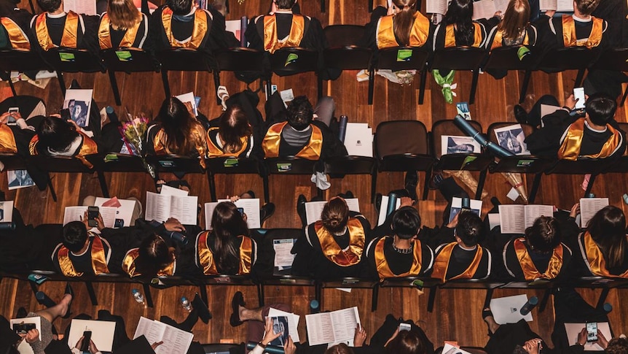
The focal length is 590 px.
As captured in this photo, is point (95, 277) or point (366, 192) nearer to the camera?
point (95, 277)

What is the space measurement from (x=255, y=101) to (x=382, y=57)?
1445 mm

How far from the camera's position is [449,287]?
515 centimetres

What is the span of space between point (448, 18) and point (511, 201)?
1.93m

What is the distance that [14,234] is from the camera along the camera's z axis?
17.1 feet

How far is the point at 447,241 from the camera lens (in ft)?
16.6

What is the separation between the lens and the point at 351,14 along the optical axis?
22.7 ft

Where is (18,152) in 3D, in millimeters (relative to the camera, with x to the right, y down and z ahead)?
(-2760, -231, 5508)

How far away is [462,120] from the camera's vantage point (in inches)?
229

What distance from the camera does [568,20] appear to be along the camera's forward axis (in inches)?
226

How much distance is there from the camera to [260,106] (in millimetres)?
6438

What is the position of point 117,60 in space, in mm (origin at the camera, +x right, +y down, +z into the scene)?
(-1923, -1141, 5773)

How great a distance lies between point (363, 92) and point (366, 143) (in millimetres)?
865

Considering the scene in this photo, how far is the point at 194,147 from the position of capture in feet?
18.0

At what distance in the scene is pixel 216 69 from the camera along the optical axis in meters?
6.02

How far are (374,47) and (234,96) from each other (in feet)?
5.08

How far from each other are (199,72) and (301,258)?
2.65 metres

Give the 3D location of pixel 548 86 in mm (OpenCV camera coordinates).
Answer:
(2582, -993, 6480)

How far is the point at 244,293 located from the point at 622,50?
4222mm
